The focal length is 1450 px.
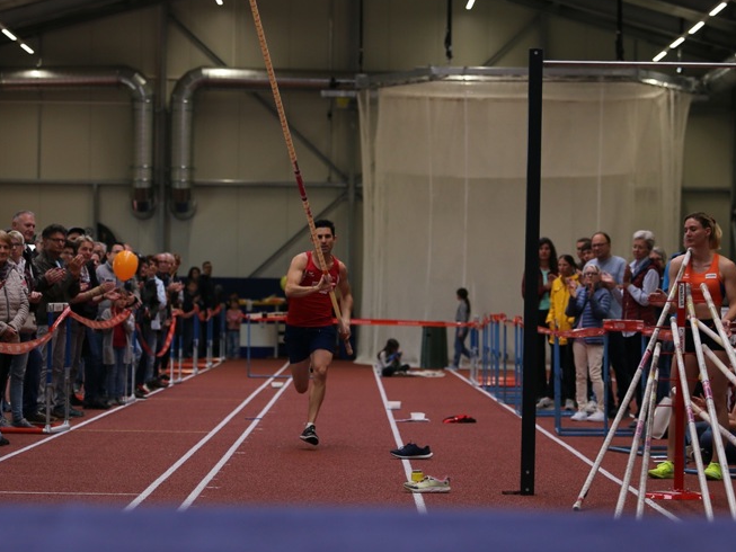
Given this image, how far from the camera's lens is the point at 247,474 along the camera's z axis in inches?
385

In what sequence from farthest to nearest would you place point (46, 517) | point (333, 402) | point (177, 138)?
point (177, 138)
point (333, 402)
point (46, 517)

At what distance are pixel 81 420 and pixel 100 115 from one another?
17.2m

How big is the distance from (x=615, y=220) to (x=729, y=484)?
63.6 feet

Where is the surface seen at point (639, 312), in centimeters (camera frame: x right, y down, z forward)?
(245, 33, 1315)

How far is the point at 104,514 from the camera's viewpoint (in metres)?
1.66

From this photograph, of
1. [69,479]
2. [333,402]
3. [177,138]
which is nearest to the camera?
[69,479]

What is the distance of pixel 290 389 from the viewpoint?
19.8 meters

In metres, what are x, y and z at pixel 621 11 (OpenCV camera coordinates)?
(4.65, -4.86, 26.65)

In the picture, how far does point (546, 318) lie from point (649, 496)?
30.7 feet

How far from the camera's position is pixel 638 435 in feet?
24.0

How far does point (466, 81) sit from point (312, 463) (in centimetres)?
1573

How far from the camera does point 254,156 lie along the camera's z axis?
98.8ft

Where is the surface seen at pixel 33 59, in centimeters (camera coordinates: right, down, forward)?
(-695, -450, 2981)

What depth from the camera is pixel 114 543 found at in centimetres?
160

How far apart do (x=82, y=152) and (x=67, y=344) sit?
58.5 ft

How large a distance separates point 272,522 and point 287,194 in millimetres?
28706

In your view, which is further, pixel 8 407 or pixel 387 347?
pixel 387 347

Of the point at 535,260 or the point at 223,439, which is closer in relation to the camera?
the point at 535,260

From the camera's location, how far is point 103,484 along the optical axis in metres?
9.11

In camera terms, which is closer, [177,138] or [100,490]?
[100,490]

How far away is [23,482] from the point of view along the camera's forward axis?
9064mm

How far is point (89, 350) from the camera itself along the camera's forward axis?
15470mm
